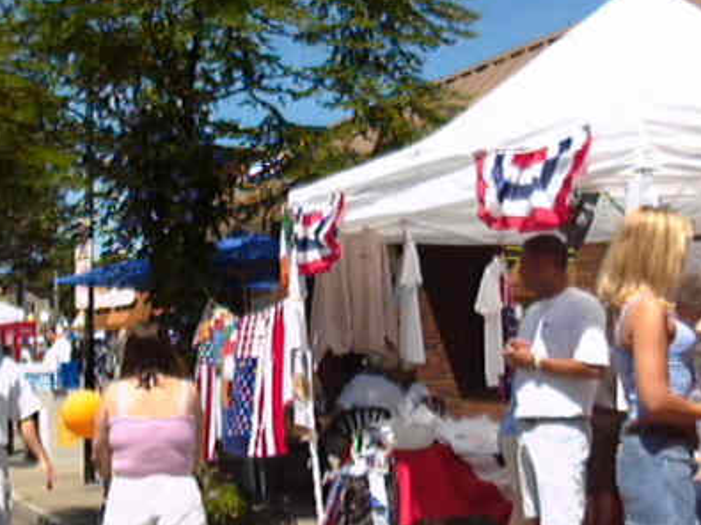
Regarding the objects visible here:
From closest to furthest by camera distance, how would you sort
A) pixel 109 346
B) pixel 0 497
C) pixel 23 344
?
pixel 0 497 → pixel 109 346 → pixel 23 344

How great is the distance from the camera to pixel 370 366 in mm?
7843

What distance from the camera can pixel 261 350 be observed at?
295 inches

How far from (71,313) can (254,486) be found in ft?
70.4

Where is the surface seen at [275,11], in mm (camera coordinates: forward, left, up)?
(8181, 573, 1927)

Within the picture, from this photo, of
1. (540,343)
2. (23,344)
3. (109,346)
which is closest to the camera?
(540,343)

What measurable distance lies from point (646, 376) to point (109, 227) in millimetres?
6425

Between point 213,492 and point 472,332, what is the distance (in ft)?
24.6

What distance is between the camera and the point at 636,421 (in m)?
3.60

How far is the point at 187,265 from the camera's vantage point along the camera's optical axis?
877 cm

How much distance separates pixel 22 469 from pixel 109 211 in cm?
648

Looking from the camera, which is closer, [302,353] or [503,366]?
[302,353]

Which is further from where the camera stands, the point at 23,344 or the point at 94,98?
the point at 23,344

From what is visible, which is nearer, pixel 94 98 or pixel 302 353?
pixel 302 353

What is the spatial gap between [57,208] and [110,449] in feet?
14.6

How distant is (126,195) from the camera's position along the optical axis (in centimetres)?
886

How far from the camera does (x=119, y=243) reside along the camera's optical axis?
29.9 ft

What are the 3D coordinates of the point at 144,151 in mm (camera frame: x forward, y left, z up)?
(8530, 1657, 891)

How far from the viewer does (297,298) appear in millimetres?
7154

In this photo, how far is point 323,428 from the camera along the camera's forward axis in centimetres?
780

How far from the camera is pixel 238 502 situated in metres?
8.34

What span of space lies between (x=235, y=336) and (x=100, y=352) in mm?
16076

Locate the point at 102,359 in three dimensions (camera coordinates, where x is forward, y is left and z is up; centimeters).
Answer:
(2121, 501, -195)
